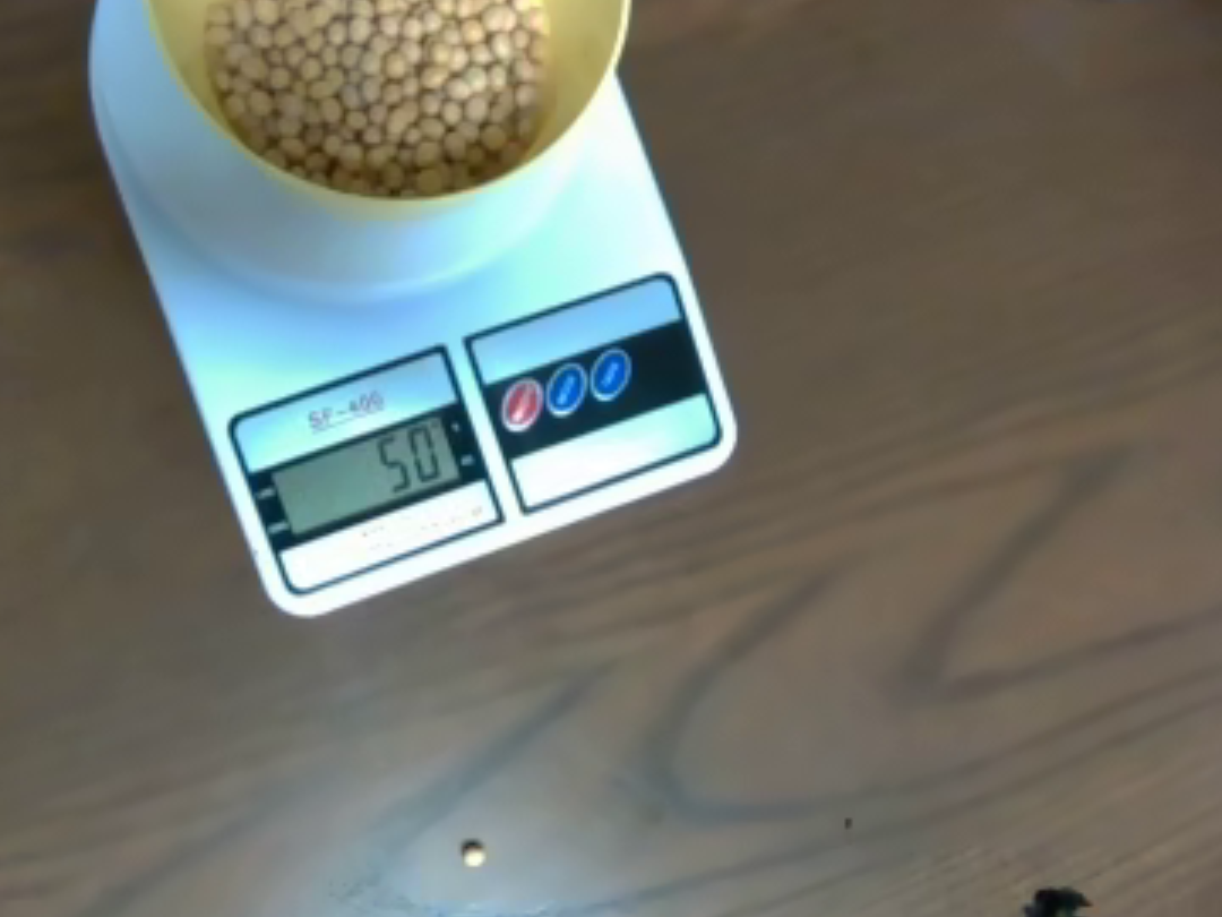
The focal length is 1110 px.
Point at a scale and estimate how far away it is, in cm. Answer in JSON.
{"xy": [205, 317], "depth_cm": 31.6}
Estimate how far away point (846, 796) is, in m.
0.359
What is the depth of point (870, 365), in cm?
36.7
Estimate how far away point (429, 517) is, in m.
0.329
